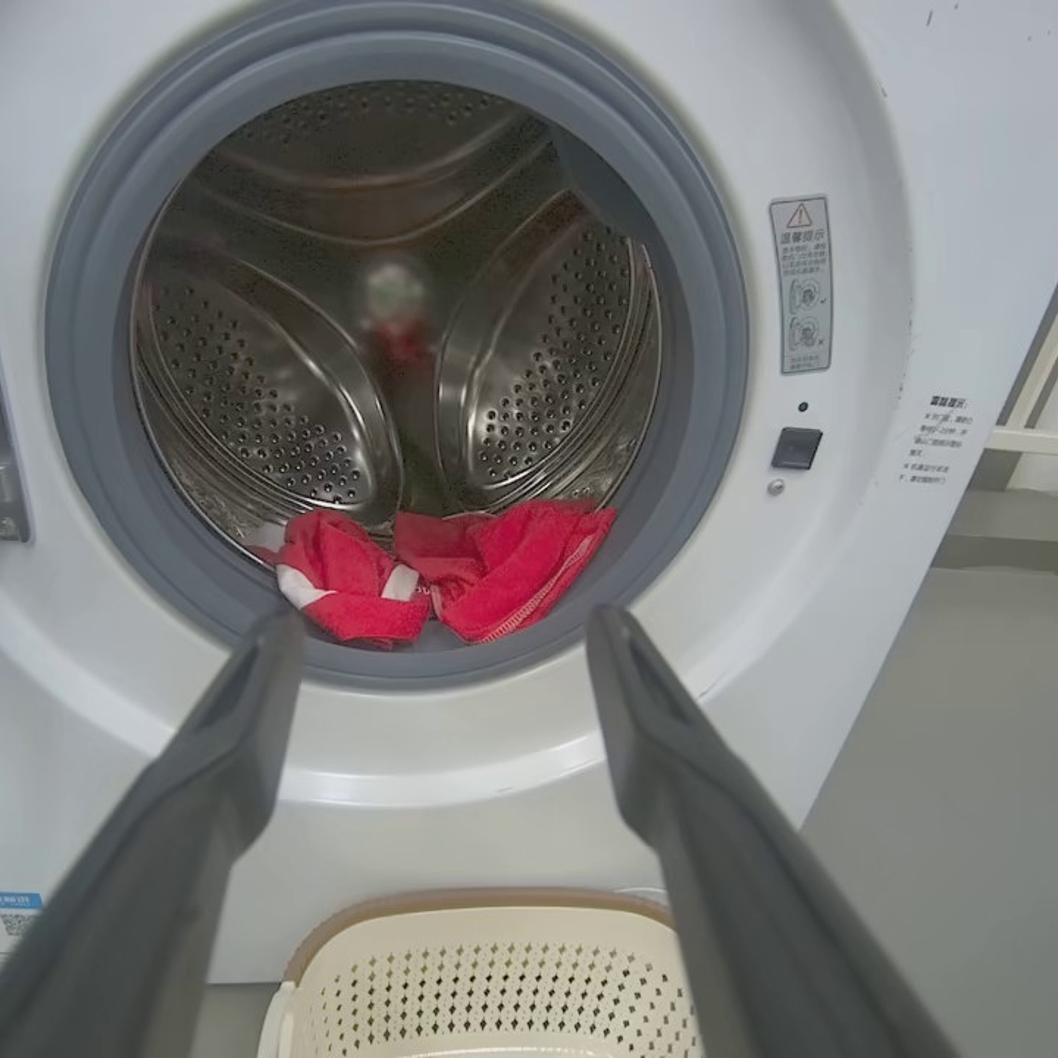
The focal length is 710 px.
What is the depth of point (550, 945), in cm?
51.6
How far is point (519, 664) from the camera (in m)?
0.426
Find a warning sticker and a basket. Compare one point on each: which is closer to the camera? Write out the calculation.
Warning sticker: pixel (798, 215), depth: about 31.8 cm
Basket: pixel (531, 972), depth: about 52.7 cm
Compare the depths: 31.8 < 52.7
Closer: warning sticker
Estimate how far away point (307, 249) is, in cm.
64.0
